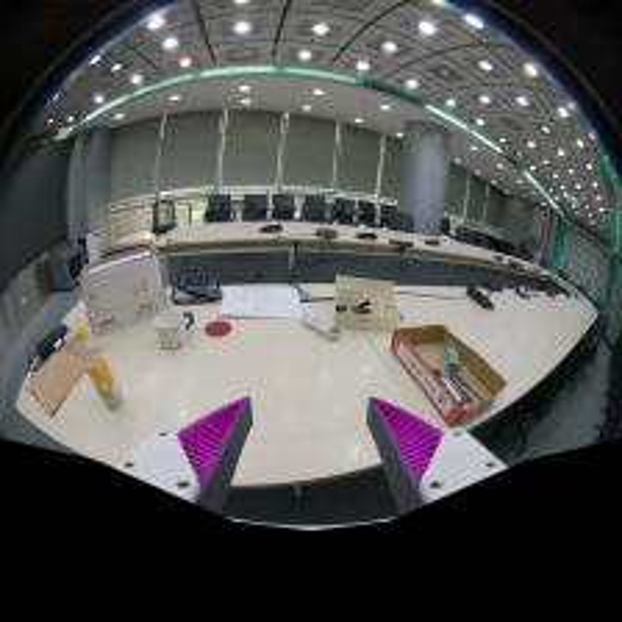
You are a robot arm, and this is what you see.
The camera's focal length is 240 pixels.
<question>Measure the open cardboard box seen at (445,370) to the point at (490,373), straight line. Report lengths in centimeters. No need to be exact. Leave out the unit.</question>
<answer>15</answer>
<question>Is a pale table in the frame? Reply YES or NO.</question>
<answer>YES</answer>
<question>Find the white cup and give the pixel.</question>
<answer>(173,331)</answer>
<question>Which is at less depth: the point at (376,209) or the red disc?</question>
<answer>red disc</answer>
